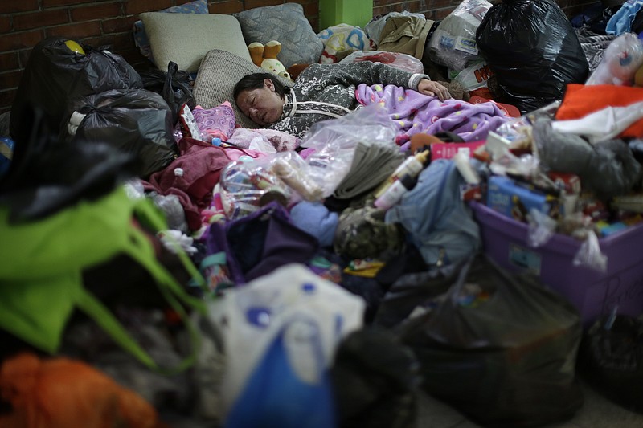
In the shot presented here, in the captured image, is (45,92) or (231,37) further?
(231,37)

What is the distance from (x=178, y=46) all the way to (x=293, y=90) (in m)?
0.71

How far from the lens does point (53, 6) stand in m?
3.34

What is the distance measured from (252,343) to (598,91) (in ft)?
5.33

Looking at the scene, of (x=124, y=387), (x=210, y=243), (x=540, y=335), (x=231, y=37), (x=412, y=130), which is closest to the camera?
(x=124, y=387)

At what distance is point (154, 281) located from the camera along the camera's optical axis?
1520mm

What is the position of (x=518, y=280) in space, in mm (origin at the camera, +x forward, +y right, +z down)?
(1757, 554, 188)

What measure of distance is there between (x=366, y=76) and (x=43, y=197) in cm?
231

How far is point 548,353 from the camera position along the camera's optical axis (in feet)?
5.60

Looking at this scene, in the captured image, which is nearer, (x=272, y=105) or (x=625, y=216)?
(x=625, y=216)

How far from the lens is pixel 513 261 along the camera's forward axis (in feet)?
6.38

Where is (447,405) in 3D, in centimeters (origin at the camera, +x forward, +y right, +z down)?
(188, 38, 58)

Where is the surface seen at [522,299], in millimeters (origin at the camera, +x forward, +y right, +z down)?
(1732, 559, 237)

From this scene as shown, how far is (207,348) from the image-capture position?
1.43 meters

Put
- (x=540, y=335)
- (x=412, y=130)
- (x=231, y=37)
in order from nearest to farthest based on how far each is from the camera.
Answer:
(x=540, y=335), (x=412, y=130), (x=231, y=37)

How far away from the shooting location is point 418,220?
2061 millimetres

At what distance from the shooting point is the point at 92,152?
1424mm

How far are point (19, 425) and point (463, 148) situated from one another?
1574mm

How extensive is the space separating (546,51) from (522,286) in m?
1.99

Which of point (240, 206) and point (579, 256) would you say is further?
point (240, 206)

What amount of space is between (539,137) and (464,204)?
1.03 ft

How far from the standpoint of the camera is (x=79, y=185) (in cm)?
133

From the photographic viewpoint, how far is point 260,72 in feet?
11.4
